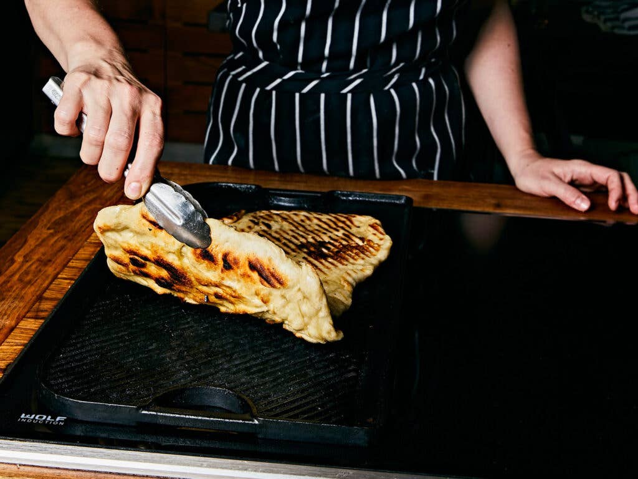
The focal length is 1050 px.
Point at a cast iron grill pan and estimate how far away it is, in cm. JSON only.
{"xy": [231, 349], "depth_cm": 94.5}
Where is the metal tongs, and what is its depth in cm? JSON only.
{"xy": [159, 194], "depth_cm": 93.2}
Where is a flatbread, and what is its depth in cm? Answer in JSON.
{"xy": [217, 270], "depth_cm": 97.8}
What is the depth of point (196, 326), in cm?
97.8
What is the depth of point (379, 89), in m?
1.379
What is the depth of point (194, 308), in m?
1.008
